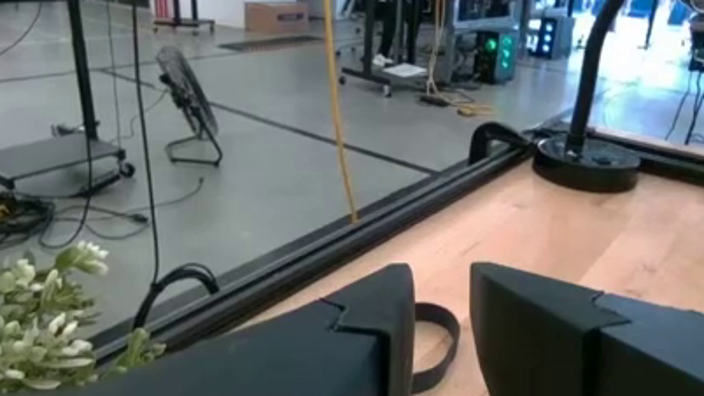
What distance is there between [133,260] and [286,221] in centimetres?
60.0

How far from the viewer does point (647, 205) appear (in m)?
0.60

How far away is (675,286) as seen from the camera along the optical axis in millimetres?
448

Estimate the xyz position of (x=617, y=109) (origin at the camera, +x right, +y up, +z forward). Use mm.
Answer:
(1571, 523, 3257)

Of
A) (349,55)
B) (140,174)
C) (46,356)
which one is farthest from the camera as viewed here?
(349,55)

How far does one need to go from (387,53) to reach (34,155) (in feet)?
9.39

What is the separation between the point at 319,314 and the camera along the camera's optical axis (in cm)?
7.1

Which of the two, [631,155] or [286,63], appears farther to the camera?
[286,63]

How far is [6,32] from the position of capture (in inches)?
163.65

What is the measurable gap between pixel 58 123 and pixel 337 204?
163.3 cm

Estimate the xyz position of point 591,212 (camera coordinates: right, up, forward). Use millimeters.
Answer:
(249, -16, 579)

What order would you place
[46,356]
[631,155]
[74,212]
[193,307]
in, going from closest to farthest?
1. [46,356]
2. [193,307]
3. [631,155]
4. [74,212]

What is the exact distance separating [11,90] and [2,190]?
5.077 ft

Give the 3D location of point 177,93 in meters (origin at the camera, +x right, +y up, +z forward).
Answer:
(-0.878, 0.528, 2.907)

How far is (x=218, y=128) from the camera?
3388mm

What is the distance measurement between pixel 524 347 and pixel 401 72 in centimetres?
449.1

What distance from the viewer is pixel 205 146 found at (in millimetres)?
3122

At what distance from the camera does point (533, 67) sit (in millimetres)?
5141

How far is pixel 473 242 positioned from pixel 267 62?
4853 millimetres

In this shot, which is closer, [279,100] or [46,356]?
[46,356]

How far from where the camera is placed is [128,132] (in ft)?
10.27

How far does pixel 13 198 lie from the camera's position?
2258 mm

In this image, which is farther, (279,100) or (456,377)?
(279,100)
